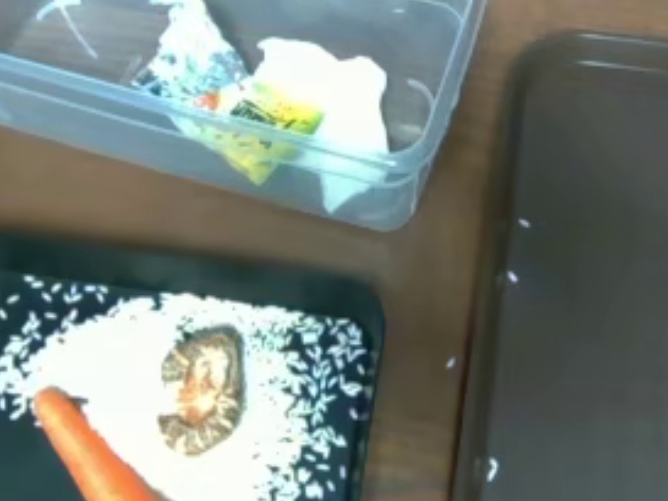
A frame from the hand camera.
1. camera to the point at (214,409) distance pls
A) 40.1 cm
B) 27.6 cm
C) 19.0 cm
A) 40.1 cm
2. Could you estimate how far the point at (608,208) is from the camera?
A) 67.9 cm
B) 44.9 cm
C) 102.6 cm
B) 44.9 cm
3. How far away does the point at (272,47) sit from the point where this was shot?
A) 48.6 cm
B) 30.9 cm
A) 48.6 cm
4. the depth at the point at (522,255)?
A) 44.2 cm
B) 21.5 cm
A) 44.2 cm
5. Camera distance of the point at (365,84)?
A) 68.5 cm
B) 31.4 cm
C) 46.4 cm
C) 46.4 cm
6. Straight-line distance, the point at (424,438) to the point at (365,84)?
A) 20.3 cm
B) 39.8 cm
A) 20.3 cm
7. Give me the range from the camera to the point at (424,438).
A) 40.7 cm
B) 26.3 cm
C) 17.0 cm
A) 40.7 cm
